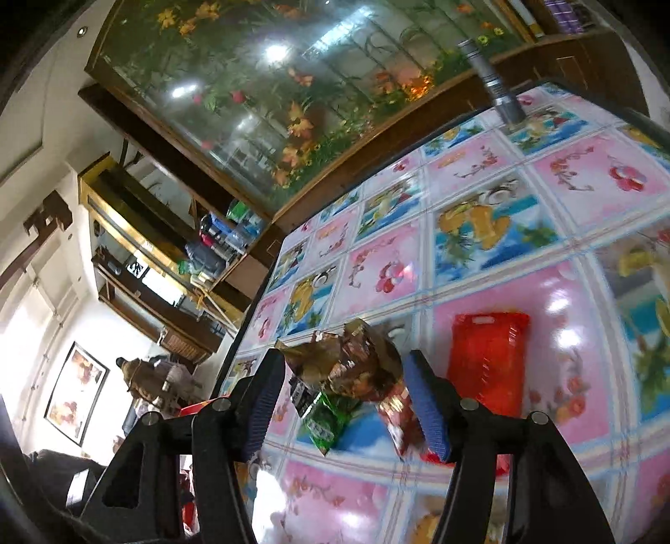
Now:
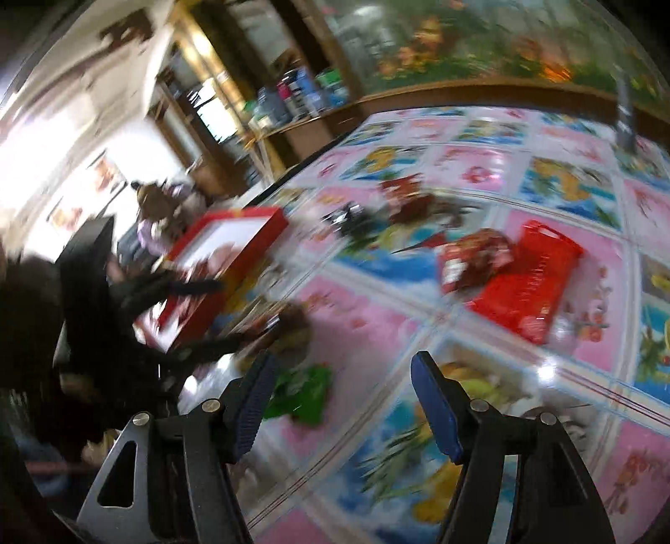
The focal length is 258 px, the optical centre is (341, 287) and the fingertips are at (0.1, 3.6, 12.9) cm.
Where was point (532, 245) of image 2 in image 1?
[467, 351]
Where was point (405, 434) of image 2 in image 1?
out of view
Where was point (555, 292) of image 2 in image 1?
[511, 398]
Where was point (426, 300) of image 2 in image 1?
[386, 462]
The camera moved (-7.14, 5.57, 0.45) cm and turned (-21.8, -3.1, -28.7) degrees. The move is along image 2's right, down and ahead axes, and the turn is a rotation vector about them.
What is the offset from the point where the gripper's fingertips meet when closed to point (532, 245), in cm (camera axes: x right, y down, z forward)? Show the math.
Match in image 1: (467, 351)
Lens distortion: too large to triangulate
Estimated depth: about 15.6 cm
Right of the camera: about 14.6 cm
Down from the camera: about -3.2 cm
From the fingertips = (right, down, depth) - fingertips = (14.6, -3.2, 15.6) - (0.1, 3.6, 12.9) = (14.5, -6.8, 2.7) cm
If I closed now, would that point be between the fingertips? no
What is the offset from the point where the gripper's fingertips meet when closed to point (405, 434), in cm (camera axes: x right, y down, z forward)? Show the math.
Match in image 1: out of view, so can't triangulate
Estimated depth: about 13.0 cm
Right of the camera: about 3.7 cm
Down from the camera: about 8.6 cm
From the fingertips = (right, down, depth) - fingertips = (3.7, 8.6, 13.0) - (0.1, 3.6, 12.9) = (3.6, 5.0, 0.1) cm
If I closed now, would that point be between the fingertips? no
